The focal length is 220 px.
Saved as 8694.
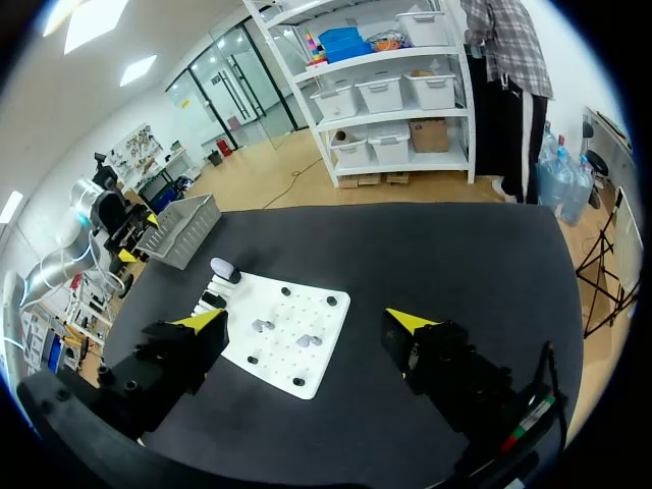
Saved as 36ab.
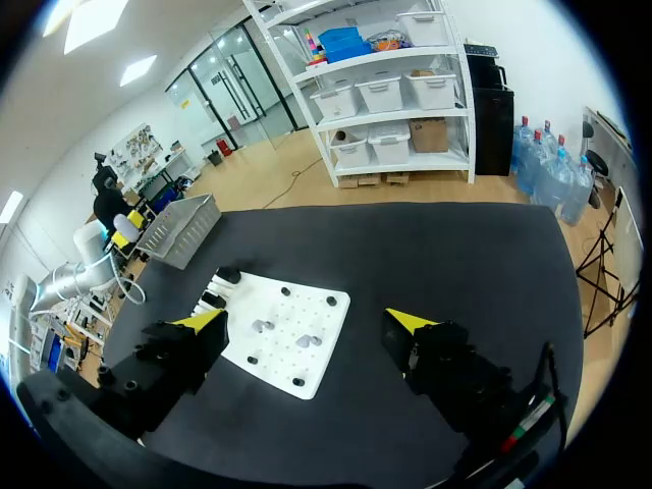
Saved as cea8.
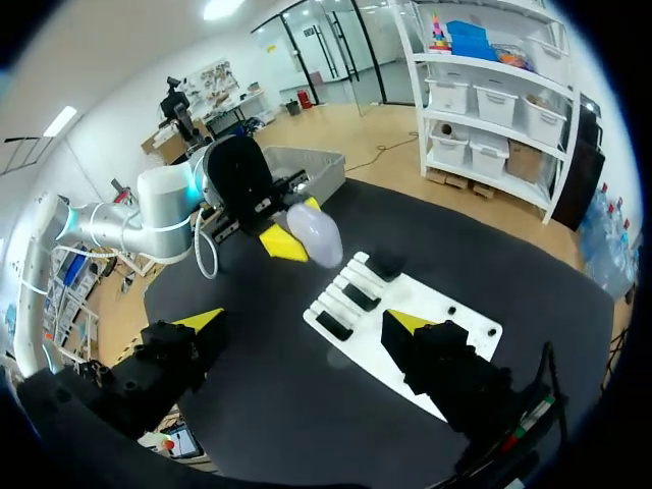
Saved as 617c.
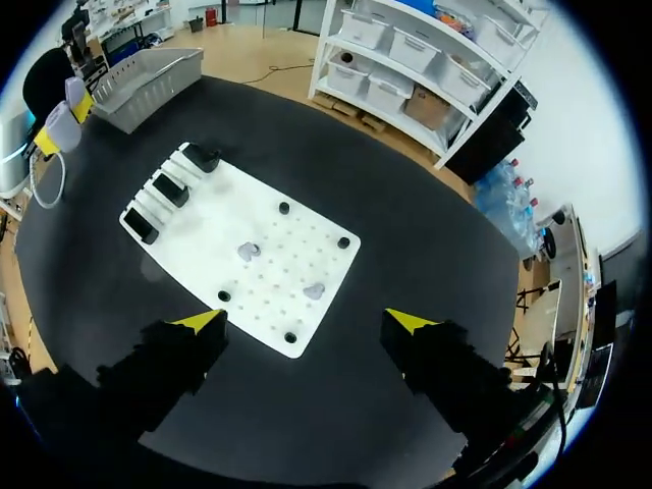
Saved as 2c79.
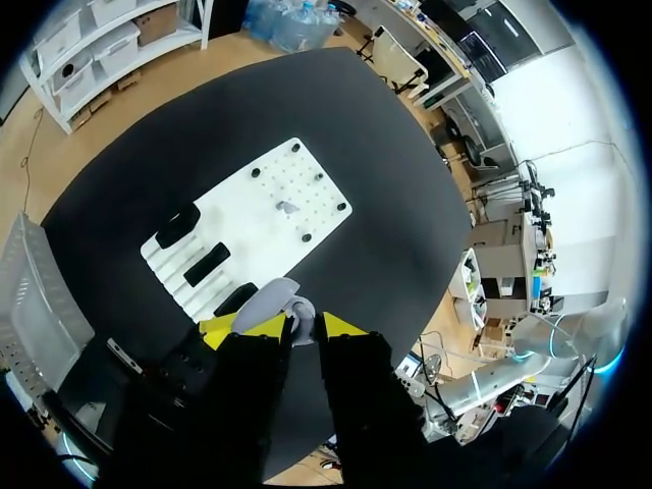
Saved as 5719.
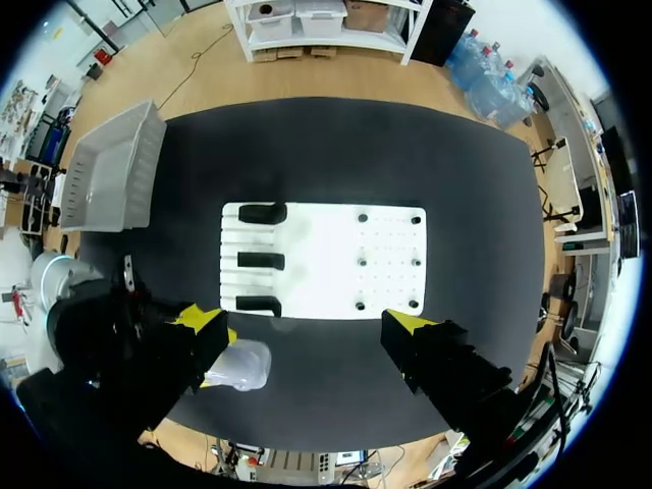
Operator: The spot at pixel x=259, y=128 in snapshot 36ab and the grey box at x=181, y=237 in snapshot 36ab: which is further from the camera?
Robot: spot at pixel x=259, y=128 in snapshot 36ab
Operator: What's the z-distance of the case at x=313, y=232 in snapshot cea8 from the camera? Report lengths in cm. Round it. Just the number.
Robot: 16
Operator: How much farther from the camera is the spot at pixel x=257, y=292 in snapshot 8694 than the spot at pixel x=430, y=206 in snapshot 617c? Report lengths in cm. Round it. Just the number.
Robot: 5
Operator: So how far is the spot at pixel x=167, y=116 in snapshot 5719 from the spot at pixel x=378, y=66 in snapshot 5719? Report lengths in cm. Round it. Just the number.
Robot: 159
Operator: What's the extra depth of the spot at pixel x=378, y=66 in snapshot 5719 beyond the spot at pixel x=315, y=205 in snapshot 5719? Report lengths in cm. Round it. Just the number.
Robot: 83
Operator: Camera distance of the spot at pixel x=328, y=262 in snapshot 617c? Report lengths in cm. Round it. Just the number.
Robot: 24
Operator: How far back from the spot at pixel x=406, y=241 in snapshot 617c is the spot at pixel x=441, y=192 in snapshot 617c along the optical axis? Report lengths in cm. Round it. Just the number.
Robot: 5
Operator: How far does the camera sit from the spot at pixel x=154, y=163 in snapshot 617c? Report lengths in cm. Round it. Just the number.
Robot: 26
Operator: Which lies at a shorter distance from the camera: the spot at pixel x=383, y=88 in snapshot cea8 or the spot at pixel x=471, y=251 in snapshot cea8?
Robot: spot at pixel x=471, y=251 in snapshot cea8
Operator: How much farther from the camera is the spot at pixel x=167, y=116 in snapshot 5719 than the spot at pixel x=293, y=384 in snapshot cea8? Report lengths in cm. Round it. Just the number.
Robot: 88
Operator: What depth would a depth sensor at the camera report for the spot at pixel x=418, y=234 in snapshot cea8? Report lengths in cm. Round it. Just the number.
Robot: 38
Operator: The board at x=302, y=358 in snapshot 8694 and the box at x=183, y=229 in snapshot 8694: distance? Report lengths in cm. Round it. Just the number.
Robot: 45
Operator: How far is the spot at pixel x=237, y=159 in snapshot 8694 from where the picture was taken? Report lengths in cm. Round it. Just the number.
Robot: 369
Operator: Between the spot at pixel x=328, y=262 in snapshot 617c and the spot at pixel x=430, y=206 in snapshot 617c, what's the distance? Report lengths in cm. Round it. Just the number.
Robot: 20
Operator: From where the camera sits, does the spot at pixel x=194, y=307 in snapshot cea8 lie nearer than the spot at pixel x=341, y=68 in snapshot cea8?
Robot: Yes.
